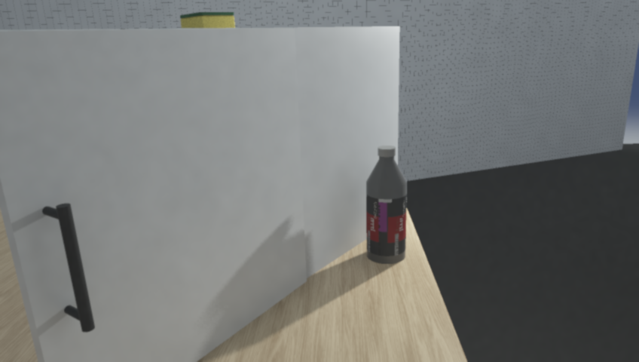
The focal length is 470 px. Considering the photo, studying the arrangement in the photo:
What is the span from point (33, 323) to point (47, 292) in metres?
0.029

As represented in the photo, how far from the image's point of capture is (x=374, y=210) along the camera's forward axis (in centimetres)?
79.7

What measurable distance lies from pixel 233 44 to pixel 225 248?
9.83 inches

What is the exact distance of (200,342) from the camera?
582mm

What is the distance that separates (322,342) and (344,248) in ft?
0.864

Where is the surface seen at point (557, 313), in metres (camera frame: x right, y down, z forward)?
(1.154, 0.640, 2.284)

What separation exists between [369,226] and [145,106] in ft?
1.504

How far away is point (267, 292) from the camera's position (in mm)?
682

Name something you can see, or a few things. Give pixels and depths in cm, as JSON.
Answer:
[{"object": "sponge", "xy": [207, 20], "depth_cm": 82.0}, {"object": "bottle", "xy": [386, 210], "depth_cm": 78.8}]

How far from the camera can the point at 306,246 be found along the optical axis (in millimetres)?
764

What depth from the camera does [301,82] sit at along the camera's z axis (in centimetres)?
69.4

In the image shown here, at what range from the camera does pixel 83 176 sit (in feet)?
1.407

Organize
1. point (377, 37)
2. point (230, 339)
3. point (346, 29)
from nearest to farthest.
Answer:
1. point (230, 339)
2. point (346, 29)
3. point (377, 37)

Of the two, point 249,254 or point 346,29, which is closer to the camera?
point 249,254

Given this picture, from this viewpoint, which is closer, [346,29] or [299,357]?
[299,357]

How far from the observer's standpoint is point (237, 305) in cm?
63.1

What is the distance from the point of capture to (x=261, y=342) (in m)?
0.619

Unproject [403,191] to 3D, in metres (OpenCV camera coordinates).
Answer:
(0.141, 0.018, 0.790)
